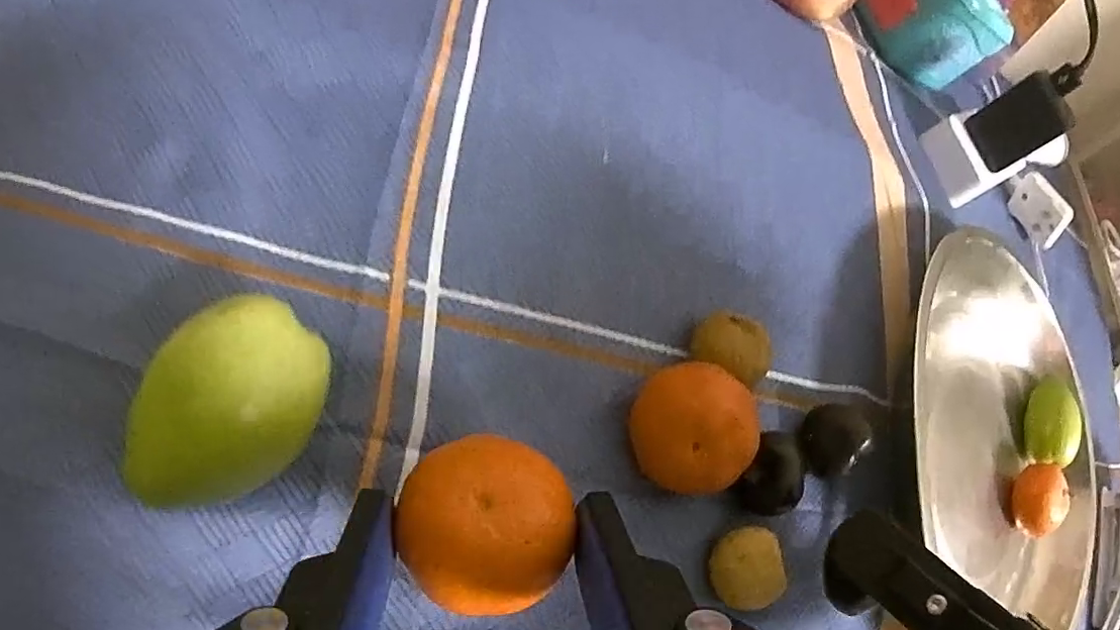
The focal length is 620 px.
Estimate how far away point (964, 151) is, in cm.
26.6
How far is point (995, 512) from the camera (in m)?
0.228
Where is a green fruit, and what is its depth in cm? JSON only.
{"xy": [227, 405], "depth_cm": 11.7}
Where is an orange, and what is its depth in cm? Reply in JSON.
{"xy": [486, 523], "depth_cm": 10.7}
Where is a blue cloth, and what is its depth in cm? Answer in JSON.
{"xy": [166, 86], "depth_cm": 16.4}
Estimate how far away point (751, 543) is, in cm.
16.1
